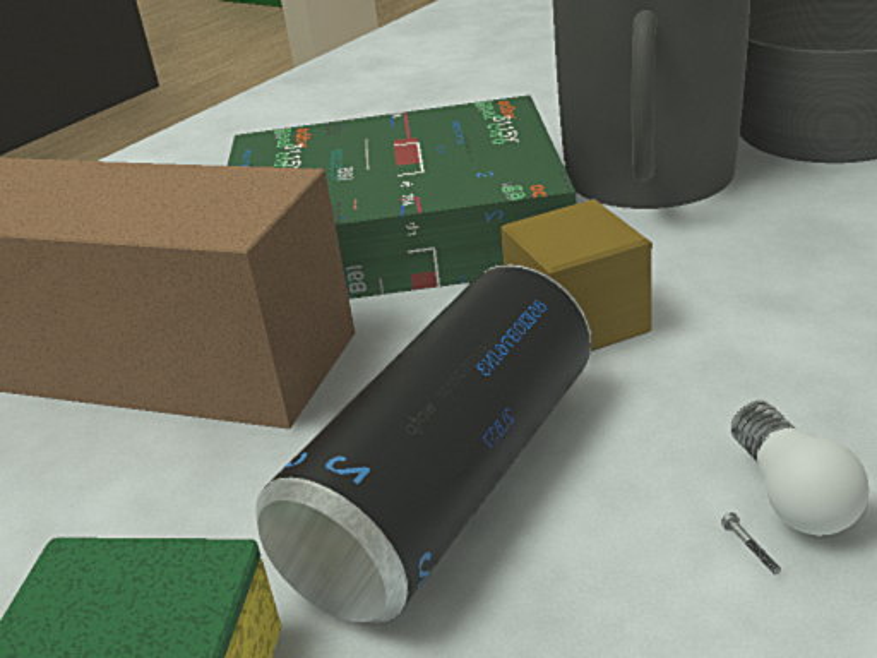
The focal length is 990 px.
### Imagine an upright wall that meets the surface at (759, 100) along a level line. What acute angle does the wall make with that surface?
9 deg

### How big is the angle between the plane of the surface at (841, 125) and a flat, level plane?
77 deg

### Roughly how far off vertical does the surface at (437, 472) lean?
35 deg

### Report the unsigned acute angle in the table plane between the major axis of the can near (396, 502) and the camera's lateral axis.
59 deg

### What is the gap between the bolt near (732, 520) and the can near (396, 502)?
6.6 cm

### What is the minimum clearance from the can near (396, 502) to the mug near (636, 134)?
11.7 cm

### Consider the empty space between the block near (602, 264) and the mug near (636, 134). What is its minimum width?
4.6 cm

